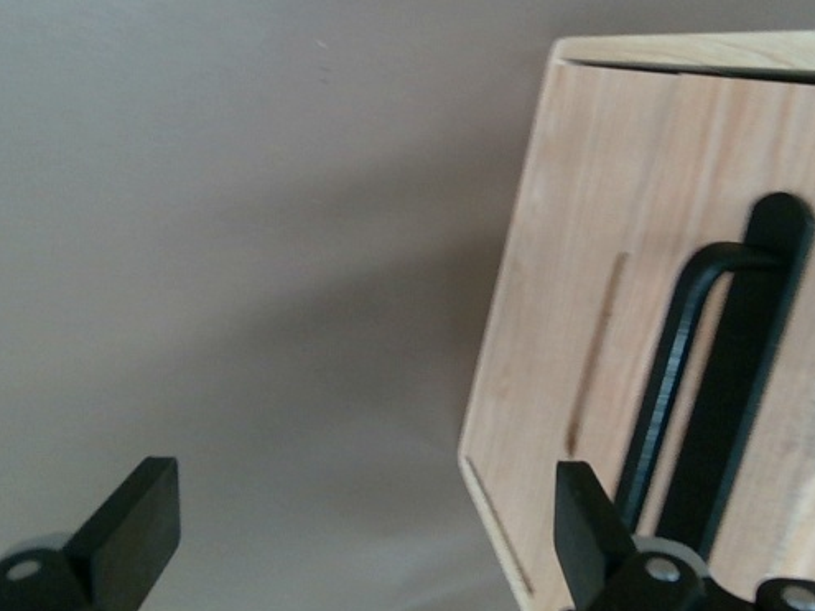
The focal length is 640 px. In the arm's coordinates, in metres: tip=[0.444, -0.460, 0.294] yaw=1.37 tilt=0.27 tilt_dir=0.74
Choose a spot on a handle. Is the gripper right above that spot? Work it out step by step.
Handle: at (720, 374)
Going straight down, the gripper lands at: (296, 181)
Gap right in the picture ≈ 0.140 m
Gap up in the picture ≈ -0.027 m
Picture right, in the arm's axes = (cos(yaw), sin(yaw)) = (cos(1.37), sin(1.37)) = (0.199, 0.980)
Picture up, in the arm's axes = (-sin(yaw), cos(yaw)) = (-0.980, 0.199)
Move = gap right × picture right + gap up × picture up = 0.140 × (0.199, 0.980) + (-0.027) × (-0.980, 0.199) = (0.054, 0.132) m
New position = tip + move = (0.444, -0.460) + (0.054, 0.132) = (0.498, -0.328) m
Length of the move = √(0.054² + 0.132²) = 0.143 m
Lined up (within 0.02 m)? 0.143 ≥ 0.02, so no
